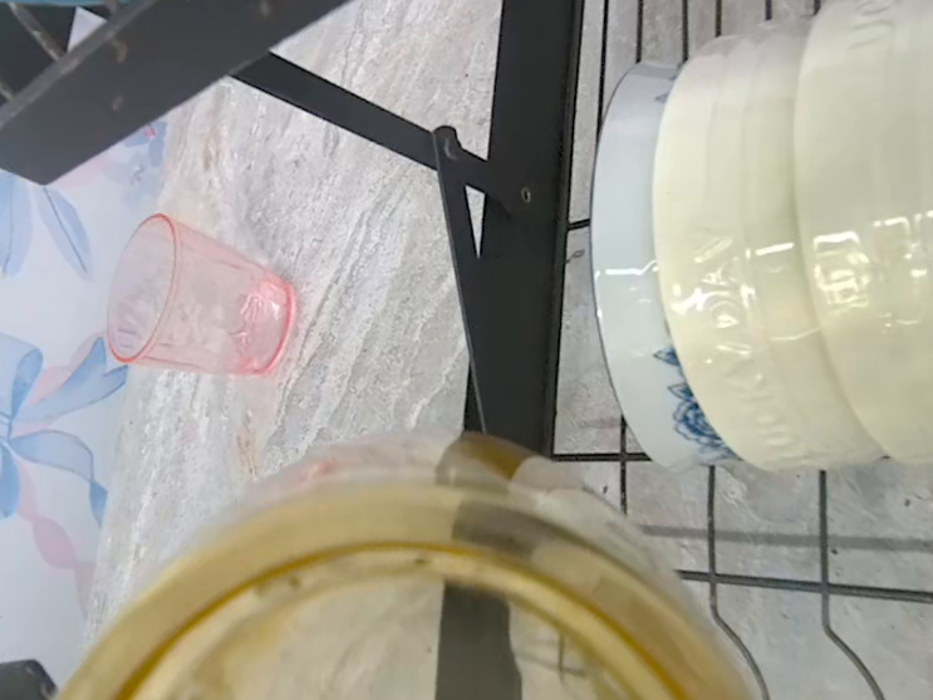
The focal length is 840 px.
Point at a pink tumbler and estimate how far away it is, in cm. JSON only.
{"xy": [199, 304], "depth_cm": 47.4}
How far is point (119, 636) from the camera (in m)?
0.066
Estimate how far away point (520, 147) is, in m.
0.332
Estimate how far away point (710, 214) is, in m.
0.194
